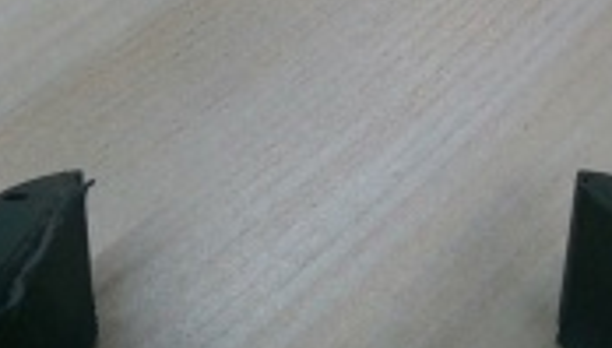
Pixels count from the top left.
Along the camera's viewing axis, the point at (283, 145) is 12.6 cm out.
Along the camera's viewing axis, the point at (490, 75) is 13.4 cm out.
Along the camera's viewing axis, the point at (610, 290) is 8.5 cm out.
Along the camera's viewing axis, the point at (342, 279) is 11.6 cm out.
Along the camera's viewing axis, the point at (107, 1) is 13.7 cm out.
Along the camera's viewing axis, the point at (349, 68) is 13.3 cm out.
